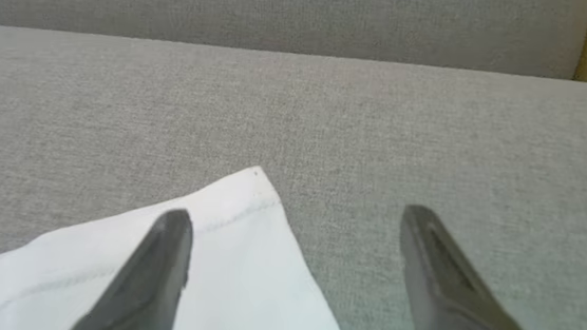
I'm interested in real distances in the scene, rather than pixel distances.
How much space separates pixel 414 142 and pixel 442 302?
109 mm

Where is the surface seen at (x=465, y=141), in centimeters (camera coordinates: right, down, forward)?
(6.1, -0.8, 18.7)

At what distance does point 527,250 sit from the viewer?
15.7 cm

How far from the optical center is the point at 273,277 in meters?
0.150

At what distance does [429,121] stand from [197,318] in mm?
109

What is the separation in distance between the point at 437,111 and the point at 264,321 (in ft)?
0.343

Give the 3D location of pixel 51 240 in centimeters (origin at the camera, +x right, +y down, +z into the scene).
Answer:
(-7.6, 2.4, 16.1)

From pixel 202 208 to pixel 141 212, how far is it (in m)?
0.020

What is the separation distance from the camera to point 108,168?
0.181m

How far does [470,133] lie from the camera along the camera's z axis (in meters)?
0.190

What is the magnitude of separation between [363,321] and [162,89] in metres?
0.122

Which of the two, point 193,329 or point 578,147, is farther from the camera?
point 578,147

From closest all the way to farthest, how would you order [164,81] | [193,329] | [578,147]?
1. [193,329]
2. [578,147]
3. [164,81]

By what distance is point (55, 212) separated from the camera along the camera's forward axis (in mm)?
169

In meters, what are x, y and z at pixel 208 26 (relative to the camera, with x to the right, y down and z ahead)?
(-0.059, -0.096, 0.364)

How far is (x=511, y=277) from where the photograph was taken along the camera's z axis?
0.497ft

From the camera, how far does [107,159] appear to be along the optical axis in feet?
0.602

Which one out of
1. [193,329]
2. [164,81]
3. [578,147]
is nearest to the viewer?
[193,329]

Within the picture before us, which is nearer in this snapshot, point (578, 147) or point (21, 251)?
point (21, 251)

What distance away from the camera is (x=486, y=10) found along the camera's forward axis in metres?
0.343

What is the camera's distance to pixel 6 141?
190mm

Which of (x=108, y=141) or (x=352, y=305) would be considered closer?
(x=352, y=305)

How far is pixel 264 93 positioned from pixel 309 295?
8.9cm
